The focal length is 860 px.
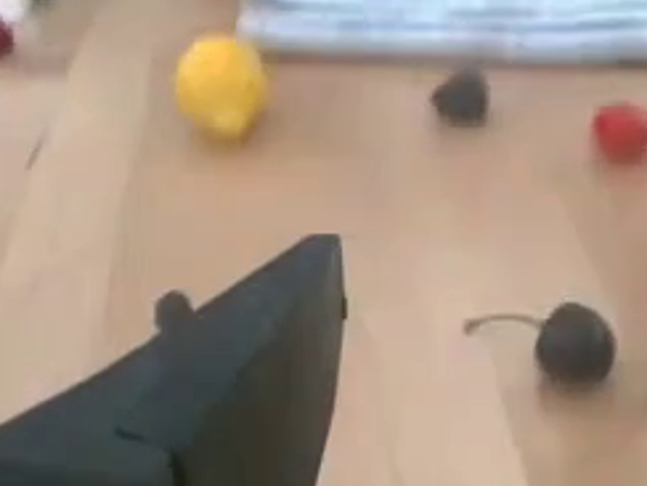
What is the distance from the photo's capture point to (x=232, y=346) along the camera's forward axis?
0.079m

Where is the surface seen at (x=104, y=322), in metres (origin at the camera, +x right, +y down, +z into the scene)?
(-0.080, 0.029, 0.342)

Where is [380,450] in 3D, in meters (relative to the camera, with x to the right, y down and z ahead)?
(0.019, 0.064, 0.274)

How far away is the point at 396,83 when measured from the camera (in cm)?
43.9

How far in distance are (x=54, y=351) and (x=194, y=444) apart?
28.5 cm

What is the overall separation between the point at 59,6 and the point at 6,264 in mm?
270

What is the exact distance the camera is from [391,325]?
0.312m

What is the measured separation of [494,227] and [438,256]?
27mm

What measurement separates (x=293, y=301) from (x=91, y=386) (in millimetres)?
22

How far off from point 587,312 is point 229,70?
0.214 meters

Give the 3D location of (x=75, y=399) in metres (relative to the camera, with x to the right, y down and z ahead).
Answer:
(-0.019, 0.012, 0.072)

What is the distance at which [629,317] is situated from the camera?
29.3 cm

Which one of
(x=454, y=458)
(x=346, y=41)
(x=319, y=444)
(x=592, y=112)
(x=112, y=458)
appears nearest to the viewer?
(x=112, y=458)

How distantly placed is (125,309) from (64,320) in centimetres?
2.3

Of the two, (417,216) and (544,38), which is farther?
(544,38)

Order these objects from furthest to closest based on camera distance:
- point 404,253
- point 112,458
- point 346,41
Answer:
point 346,41 > point 404,253 > point 112,458

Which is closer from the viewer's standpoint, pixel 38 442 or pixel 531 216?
pixel 38 442

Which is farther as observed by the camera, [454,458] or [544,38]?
[544,38]

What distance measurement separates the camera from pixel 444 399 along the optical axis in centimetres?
28.3

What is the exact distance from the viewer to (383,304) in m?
0.321

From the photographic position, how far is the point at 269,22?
47.5cm

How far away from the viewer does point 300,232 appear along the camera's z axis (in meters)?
0.363

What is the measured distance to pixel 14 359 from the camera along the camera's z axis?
0.337 m
